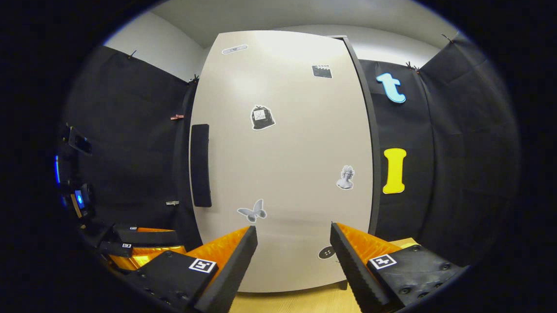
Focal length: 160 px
Prompt: How much is the distance from the spot at [287, 189] to the spot at [312, 96], in metres? Digits only.
Response: 0.220

Prompt: Which one's further back, the spot at [312, 96] or the spot at [355, 239]?
Response: spot at [312, 96]

Prompt: I'd like to know how much farther the spot at [410, 214] is than the spot at [287, 189] from where the camera is. Measure in metres. Digits only.
Response: 0.313

Prompt: Using depth, how far is the spot at [410, 214] from the spot at [355, 239], in metres? Digits only.
Response: 0.929

Prompt: Which of these two is further from the camera: the spot at [333, 53], the spot at [357, 259]?
Response: spot at [333, 53]

